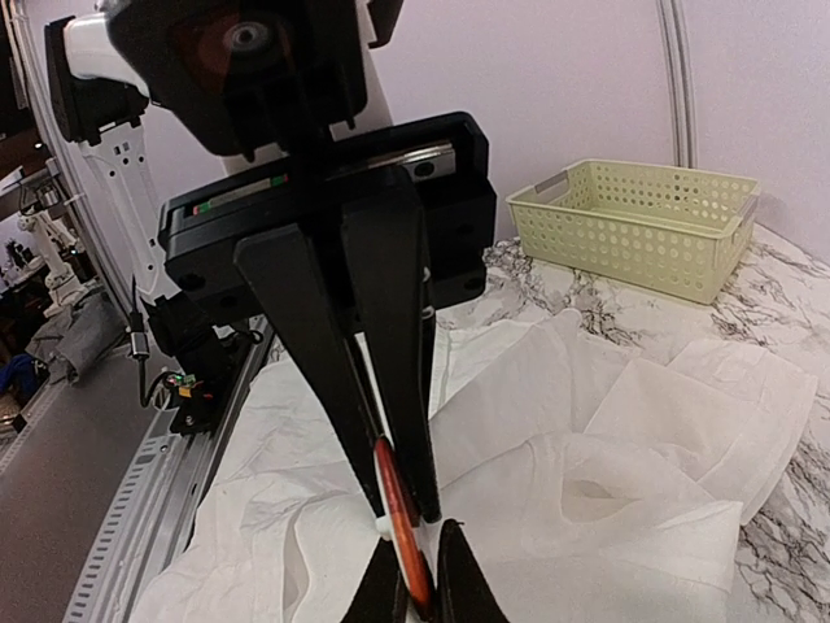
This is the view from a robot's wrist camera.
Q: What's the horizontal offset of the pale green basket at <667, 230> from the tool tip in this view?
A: Right 24.8 cm
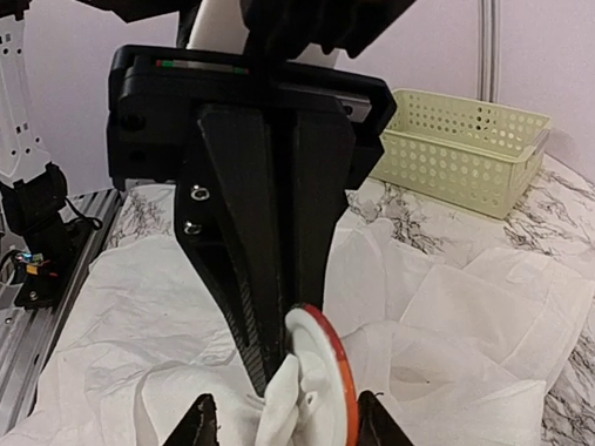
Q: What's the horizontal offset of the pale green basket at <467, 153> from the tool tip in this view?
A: Right 21.9 cm
